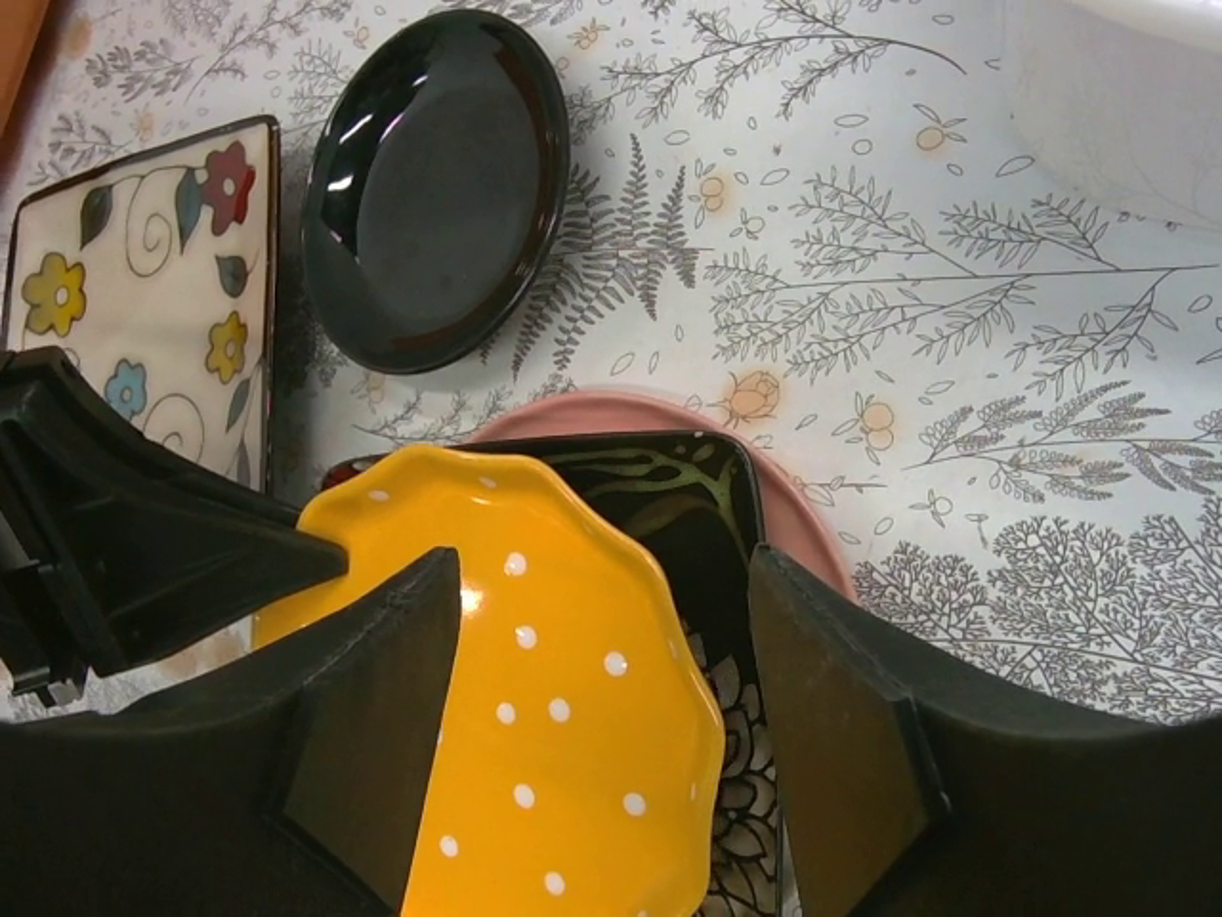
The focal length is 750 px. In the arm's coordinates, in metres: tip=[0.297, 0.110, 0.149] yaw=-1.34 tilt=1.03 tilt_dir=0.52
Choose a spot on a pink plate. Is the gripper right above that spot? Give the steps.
Pink plate: at (799, 533)
Spot straight below the gripper: (771, 552)
Gap right in the picture ≈ 0.011 m
Gap up in the picture ≈ 0.007 m
Picture right, in the arm's axes = (cos(yaw), sin(yaw)) = (cos(-1.34), sin(-1.34)) = (0.229, -0.973)
Picture up, in the arm's axes = (-sin(yaw), cos(yaw)) = (0.973, 0.229)
Move = gap right × picture right + gap up × picture up = 0.011 × (0.229, -0.973) + 0.007 × (0.973, 0.229) = (0.009, -0.009) m
New position = tip + move = (0.297, 0.110) + (0.009, -0.009) = (0.306, 0.101) m
Length of the move = √(0.009² + (-0.009)²) = 0.013 m
Lined up (within 0.02 m)? 0.013 < 0.02, so yes
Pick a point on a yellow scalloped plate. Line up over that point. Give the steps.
Yellow scalloped plate: at (583, 736)
Spot straight below the gripper: (771, 552)
Gap right in the picture ≈ -0.053 m
Gap up in the picture ≈ -0.061 m
Picture right, in the arm's axes = (cos(yaw), sin(yaw)) = (cos(-1.34), sin(-1.34)) = (0.229, -0.973)
Picture up, in the arm's axes = (-sin(yaw), cos(yaw)) = (0.973, 0.229)
Move = gap right × picture right + gap up × picture up = -0.053 × (0.229, -0.973) + (-0.061) × (0.973, 0.229) = (-0.071, 0.038) m
New position = tip + move = (0.297, 0.110) + (-0.071, 0.038) = (0.226, 0.148) m
Length of the move = √((-0.071)² + 0.038²) = 0.081 m
Lined up already (within 0.02 m)? 0.081 ≥ 0.02, so no
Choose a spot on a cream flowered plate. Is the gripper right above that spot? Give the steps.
Cream flowered plate: at (142, 258)
Spot straight below the gripper: (771, 552)
Gap right in the picture ≈ -0.324 m
Gap up in the picture ≈ 0.150 m
Picture right, in the arm's axes = (cos(yaw), sin(yaw)) = (cos(-1.34), sin(-1.34)) = (0.229, -0.973)
Picture up, in the arm's axes = (-sin(yaw), cos(yaw)) = (0.973, 0.229)
Move = gap right × picture right + gap up × picture up = -0.324 × (0.229, -0.973) + 0.150 × (0.973, 0.229) = (0.072, 0.350) m
New position = tip + move = (0.297, 0.110) + (0.072, 0.350) = (0.369, 0.460) m
Length of the move = √(0.072² + 0.350²) = 0.357 m
Lined up (within 0.02 m)? 0.357 ≥ 0.02, so no
